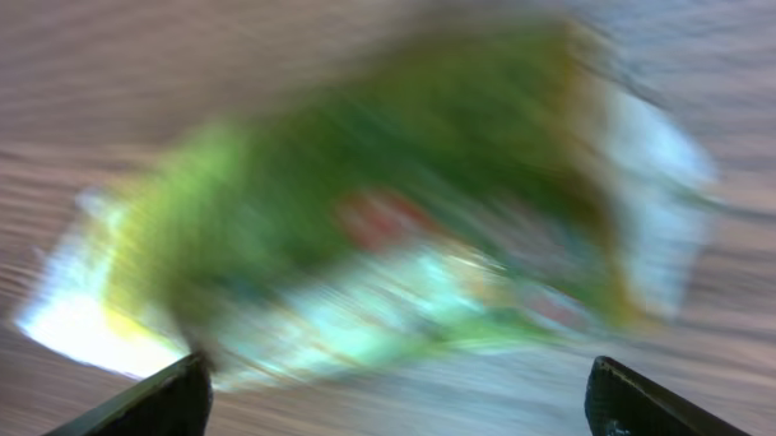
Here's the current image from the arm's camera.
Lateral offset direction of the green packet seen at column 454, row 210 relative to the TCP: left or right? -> right
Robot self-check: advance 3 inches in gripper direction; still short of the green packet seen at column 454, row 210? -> no
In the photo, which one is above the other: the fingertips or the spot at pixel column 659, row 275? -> the spot at pixel column 659, row 275
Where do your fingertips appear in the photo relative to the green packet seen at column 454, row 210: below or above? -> below
